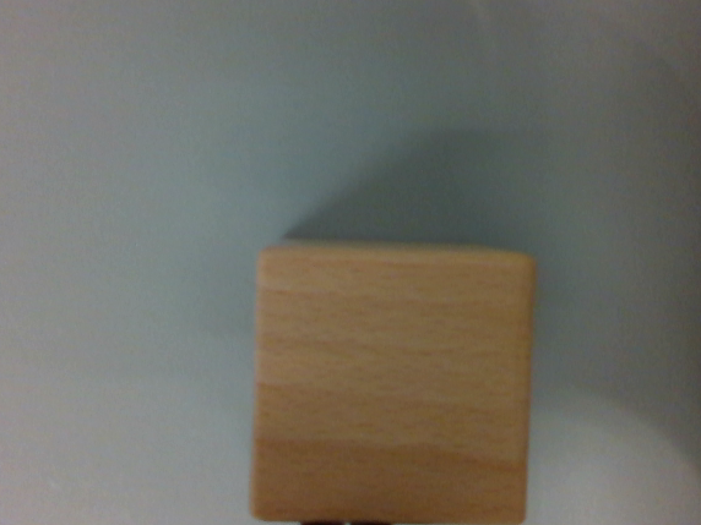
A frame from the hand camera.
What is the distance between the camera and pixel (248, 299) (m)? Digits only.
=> 0.156
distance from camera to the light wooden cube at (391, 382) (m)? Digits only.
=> 0.116
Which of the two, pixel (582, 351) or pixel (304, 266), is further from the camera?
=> pixel (582, 351)
